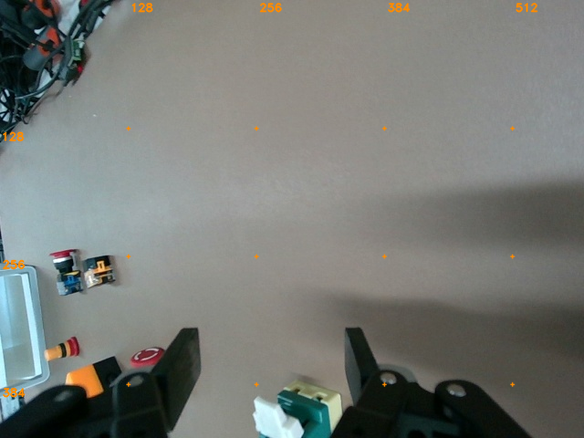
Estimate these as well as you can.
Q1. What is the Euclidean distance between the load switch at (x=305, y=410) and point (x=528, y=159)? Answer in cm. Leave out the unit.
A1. 21.0

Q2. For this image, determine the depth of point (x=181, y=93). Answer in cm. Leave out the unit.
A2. 35.1

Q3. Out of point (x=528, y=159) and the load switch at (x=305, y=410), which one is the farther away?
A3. load switch at (x=305, y=410)

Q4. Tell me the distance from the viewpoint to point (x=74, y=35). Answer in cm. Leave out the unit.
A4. 48.8

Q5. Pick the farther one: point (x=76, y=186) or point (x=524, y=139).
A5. point (x=76, y=186)

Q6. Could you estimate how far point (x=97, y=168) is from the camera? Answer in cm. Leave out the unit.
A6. 51.7

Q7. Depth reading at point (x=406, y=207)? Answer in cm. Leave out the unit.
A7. 20.9

